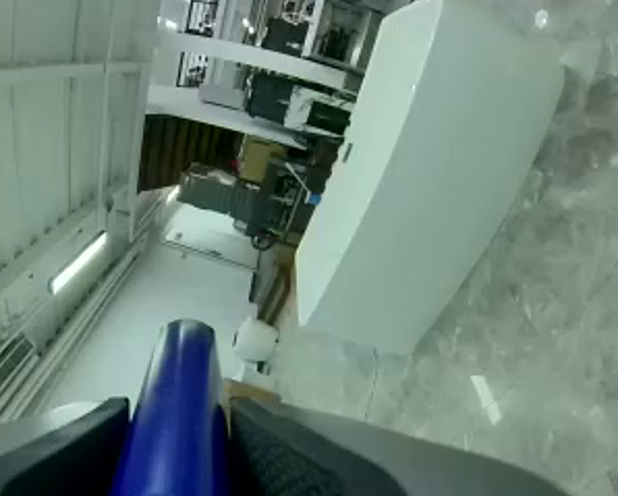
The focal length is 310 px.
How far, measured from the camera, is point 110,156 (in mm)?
3250

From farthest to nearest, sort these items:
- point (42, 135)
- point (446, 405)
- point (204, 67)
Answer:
point (204, 67) > point (42, 135) > point (446, 405)

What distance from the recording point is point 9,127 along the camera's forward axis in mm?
1445

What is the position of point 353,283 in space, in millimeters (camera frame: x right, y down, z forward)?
(183, 142, 1347)

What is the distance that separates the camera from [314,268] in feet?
5.319

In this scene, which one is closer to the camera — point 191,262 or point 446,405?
point 446,405

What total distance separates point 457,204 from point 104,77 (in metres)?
3.049

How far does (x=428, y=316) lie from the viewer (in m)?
1.463

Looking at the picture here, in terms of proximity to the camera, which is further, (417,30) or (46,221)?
(46,221)

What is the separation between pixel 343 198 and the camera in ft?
4.942

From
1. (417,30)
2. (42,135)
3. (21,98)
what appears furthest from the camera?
(42,135)

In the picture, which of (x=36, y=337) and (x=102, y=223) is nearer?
(x=36, y=337)

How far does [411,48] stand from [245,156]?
9.542ft

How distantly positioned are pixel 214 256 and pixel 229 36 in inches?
239.99

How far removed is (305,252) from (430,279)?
0.747 metres

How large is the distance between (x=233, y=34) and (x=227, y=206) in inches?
234.76

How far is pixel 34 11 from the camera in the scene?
1.288 metres

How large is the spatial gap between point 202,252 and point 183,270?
0.528 meters

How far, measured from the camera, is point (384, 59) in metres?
1.391

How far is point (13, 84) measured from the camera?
49.48 inches

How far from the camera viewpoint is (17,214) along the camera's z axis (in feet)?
5.906

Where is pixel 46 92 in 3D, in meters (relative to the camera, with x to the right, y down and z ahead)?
(-1.991, -1.322, 1.745)

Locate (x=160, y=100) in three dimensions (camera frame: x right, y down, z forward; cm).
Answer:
(-195.6, -214.1, 383.3)
